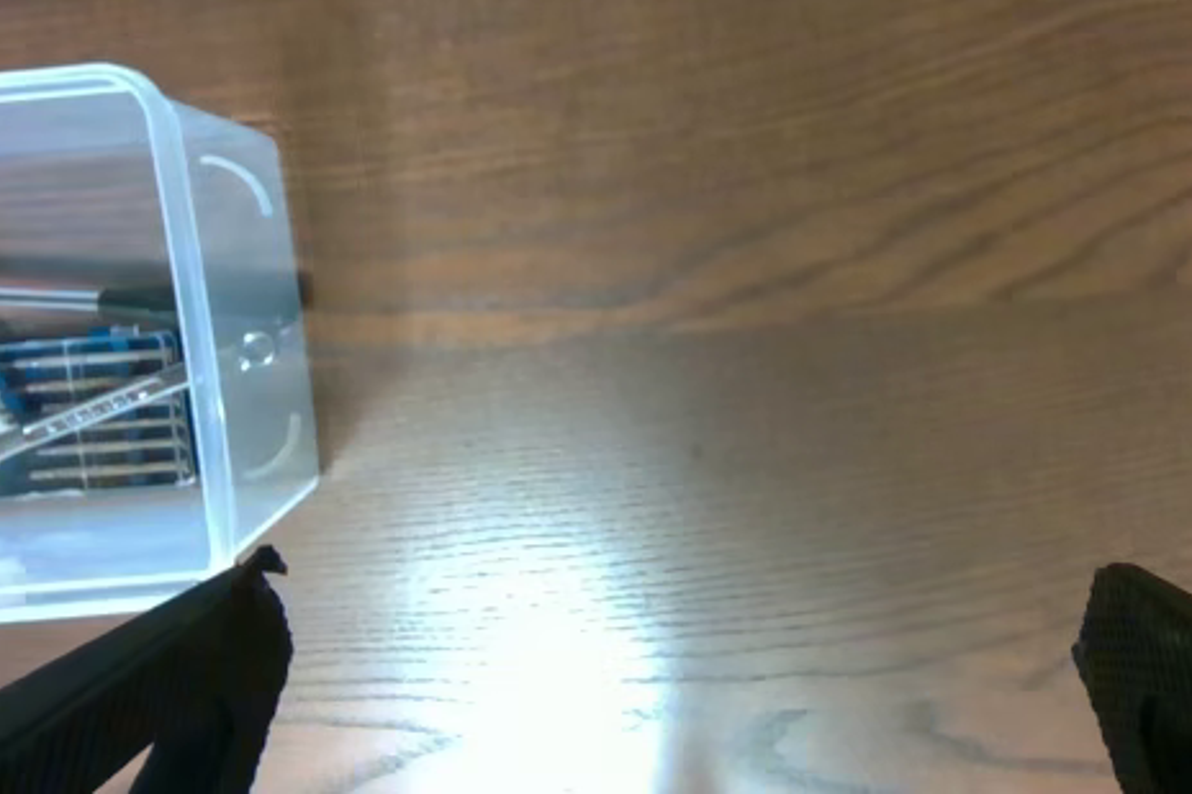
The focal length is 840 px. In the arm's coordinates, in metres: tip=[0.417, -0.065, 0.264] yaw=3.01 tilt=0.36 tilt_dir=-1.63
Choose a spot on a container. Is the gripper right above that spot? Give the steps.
Container: pixel (75, 181)
Going straight down, the gripper lands at: (696, 362)
Error right in the picture ~ -0.279 m
Error up in the picture ~ 0.080 m
Picture right, in the arm's axes = (cos(yaw), sin(yaw)) = (cos(3.01), sin(3.01)) = (-0.991, 0.131)
Picture up, in the arm's axes = (-sin(yaw), cos(yaw)) = (-0.131, -0.991)
Move = error right * picture right + error up * picture up = -0.279 * (-0.991, 0.131) + 0.080 * (-0.131, -0.991) = (0.266, -0.116) m
New position = tip + move = (0.417, -0.065) + (0.266, -0.116) = (0.683, -0.181) m
Distance to move = sqrt(0.266**2 + (-0.116)**2) = 0.290 m
Lined up (within 0.02 m)? 0.290 >= 0.02, so no
